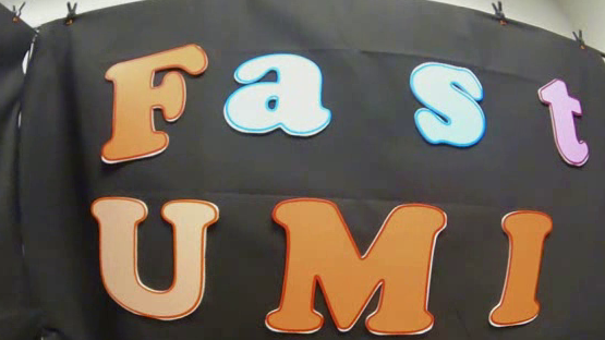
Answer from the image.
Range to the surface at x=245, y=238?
approx. 26.1 inches
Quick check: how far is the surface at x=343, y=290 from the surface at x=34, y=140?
approx. 34.3 inches
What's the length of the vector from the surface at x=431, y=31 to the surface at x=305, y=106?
approx. 17.1 inches
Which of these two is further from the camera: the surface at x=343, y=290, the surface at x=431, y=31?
the surface at x=431, y=31
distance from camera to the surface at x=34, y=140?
approx. 28.2 inches
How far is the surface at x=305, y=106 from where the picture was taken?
approx. 29.1 inches
